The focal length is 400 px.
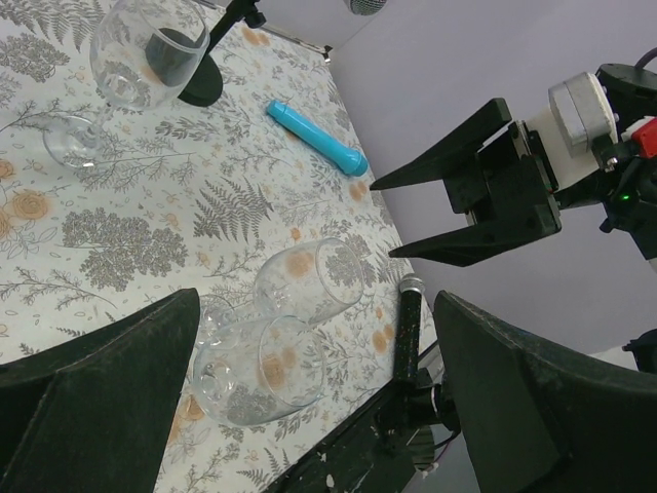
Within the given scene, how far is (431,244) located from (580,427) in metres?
0.271

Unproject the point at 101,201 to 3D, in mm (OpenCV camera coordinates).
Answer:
(-230, -51, 419)

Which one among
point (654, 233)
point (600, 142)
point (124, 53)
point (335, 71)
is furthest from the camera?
point (335, 71)

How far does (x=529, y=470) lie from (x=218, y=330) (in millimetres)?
411

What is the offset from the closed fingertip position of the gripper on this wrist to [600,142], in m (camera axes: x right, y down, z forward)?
(0.173, -0.084, 0.095)

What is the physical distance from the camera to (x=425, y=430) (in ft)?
2.260

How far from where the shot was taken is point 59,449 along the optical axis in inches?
2.79

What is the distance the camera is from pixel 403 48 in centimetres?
90.6

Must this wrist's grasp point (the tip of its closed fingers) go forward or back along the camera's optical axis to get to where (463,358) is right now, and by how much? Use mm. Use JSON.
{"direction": "back", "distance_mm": 30}

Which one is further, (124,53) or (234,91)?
(234,91)

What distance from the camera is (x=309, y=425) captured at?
51.7cm

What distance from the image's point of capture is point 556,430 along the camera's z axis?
73mm

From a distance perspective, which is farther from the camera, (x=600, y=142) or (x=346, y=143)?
(x=346, y=143)

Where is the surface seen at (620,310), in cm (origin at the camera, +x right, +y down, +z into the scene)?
(54.6, 11.0, 72.3)

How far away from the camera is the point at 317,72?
89.7 cm

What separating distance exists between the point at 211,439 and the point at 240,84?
1.767 ft

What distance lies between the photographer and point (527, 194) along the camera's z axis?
0.298 meters

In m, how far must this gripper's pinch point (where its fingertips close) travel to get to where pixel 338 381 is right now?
0.471

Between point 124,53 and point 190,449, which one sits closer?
point 124,53

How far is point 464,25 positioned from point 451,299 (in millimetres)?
884

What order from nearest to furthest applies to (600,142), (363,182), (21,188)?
1. (600,142)
2. (21,188)
3. (363,182)

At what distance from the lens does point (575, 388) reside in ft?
0.220

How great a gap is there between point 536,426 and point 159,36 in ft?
1.090

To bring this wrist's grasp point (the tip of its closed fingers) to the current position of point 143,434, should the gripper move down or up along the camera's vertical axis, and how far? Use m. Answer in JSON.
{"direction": "down", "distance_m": 0.030}

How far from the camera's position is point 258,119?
0.671m

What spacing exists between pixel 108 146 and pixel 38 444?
0.451 meters

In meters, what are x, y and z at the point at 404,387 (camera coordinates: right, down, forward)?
(0.143, 0.232, 0.678)
